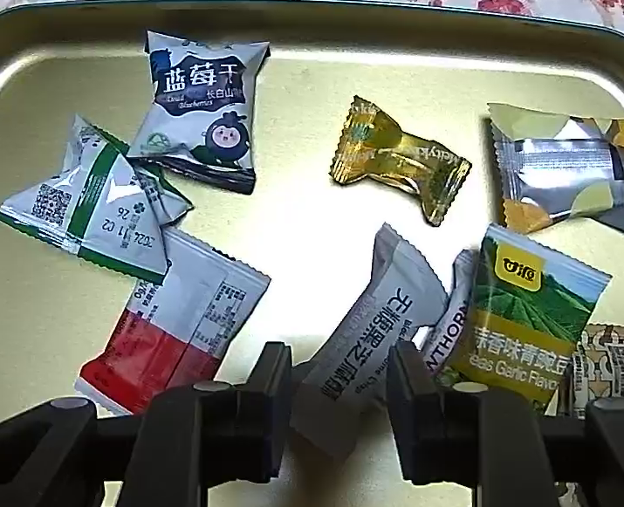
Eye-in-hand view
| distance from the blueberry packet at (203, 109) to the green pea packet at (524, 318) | 136mm |
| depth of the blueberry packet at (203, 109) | 232mm |
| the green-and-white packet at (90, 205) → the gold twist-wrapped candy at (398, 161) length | 110mm |
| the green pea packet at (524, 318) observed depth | 210mm |
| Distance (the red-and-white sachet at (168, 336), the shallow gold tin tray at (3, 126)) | 121mm |
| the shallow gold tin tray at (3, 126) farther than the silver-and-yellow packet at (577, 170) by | 34mm |
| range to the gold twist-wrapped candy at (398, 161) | 232mm |
